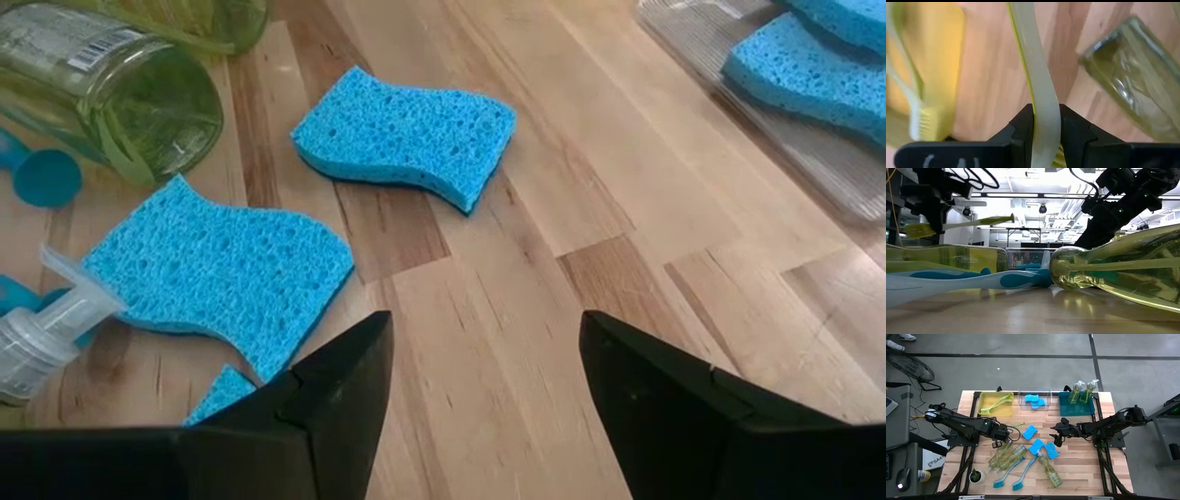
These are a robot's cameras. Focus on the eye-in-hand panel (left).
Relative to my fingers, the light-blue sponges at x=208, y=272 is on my left.
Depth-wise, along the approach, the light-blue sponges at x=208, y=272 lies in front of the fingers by 8.1 cm.
